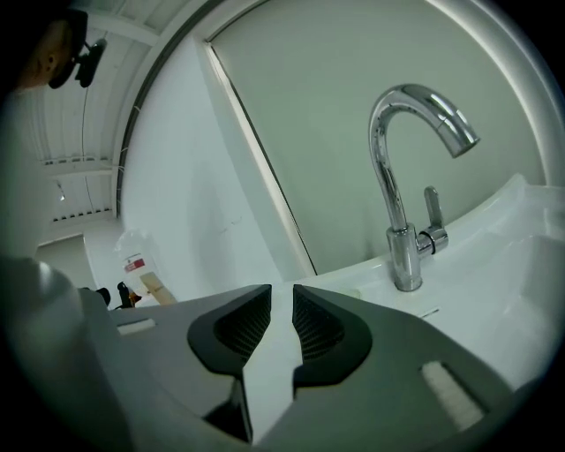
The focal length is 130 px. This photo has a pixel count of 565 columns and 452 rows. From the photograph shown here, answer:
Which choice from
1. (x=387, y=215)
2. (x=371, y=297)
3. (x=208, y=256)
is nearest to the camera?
(x=371, y=297)

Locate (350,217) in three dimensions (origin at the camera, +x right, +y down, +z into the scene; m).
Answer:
(0.209, -0.018, 0.383)

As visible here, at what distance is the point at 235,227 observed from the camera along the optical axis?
37.5cm

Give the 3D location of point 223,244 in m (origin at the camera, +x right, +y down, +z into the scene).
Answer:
(-0.190, 0.066, 0.406)

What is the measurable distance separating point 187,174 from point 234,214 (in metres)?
0.283

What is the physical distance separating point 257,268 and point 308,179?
31.7cm

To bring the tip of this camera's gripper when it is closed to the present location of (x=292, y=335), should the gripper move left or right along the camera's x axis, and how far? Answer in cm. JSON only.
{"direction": "right", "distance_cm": 2.5}

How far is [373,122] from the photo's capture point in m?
0.119

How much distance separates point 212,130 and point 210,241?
0.372m

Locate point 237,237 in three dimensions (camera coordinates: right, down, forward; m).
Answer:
(-0.135, 0.040, 0.379)

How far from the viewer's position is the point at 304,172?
41.7cm

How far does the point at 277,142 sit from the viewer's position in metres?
0.433

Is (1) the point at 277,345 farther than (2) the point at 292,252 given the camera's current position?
No

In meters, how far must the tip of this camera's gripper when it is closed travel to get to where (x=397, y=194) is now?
0.203

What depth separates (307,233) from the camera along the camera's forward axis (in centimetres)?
44.0

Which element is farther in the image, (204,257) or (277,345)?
(204,257)

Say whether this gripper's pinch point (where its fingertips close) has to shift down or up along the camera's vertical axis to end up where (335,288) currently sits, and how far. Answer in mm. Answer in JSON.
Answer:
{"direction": "down", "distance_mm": 80}

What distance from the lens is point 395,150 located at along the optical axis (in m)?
0.300

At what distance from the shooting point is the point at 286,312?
0.852 feet

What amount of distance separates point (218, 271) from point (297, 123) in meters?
0.585

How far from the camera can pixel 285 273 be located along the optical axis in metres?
0.346

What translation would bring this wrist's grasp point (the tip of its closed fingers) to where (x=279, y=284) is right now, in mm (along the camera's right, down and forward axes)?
(-2, 110, 230)

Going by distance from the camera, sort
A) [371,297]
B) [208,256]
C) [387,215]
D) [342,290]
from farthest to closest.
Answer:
[208,256] → [387,215] → [342,290] → [371,297]

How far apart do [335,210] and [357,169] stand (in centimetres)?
14.3

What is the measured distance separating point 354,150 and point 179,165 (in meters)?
0.643

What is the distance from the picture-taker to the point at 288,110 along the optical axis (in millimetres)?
396

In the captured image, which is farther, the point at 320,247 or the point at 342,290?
the point at 320,247
